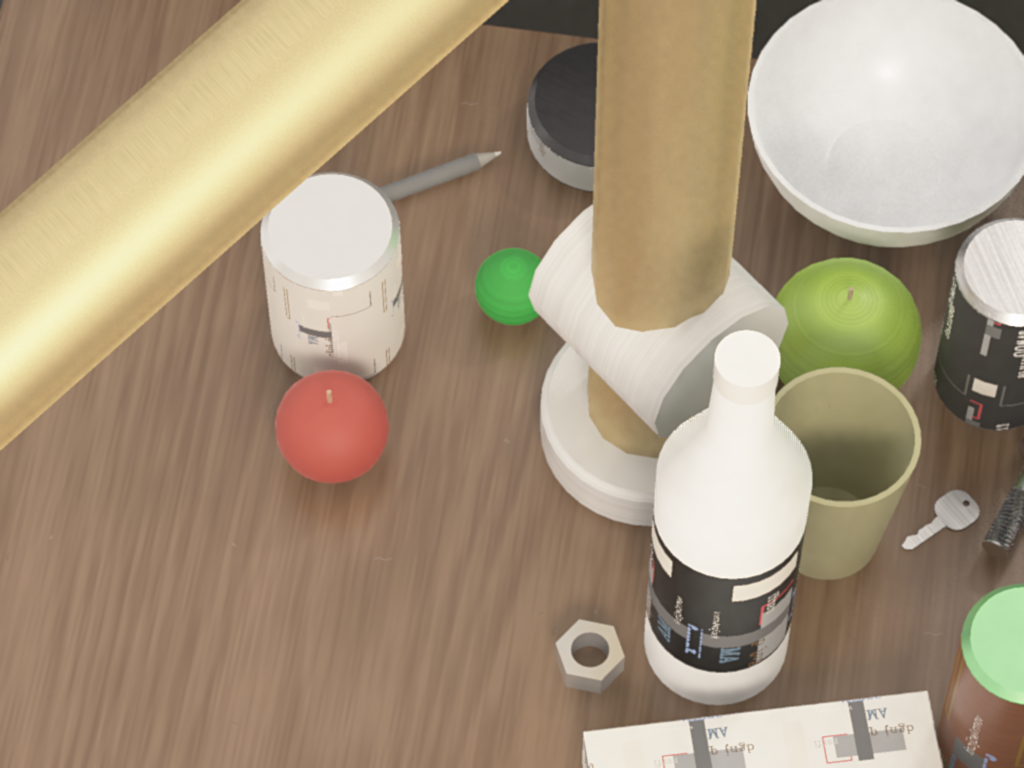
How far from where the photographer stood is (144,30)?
2.138 metres

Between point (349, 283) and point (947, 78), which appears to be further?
point (947, 78)

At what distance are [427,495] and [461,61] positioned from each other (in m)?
0.285

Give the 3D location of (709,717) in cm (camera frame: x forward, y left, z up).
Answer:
(188.1, -10.1, -17.1)

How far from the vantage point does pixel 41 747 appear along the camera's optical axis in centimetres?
191.5

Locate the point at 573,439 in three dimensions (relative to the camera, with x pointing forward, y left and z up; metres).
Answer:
(1.965, -0.033, -0.030)

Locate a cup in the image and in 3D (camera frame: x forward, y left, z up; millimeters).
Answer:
(849, 462), at (1963, -181, -42)

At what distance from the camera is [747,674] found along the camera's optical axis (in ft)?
6.235

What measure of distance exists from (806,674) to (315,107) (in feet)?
1.998

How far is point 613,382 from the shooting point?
187.3 cm

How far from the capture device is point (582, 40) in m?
2.135

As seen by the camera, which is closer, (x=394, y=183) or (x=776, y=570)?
(x=776, y=570)

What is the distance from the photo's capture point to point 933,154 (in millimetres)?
2091

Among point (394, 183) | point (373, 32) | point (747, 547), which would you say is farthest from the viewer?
point (394, 183)

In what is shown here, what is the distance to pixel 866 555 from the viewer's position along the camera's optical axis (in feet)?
6.391

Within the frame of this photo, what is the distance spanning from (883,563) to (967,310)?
14.9 cm

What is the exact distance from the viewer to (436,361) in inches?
79.89

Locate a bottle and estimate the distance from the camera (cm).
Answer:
[727,534], 176.1 cm

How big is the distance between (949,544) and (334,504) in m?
0.333
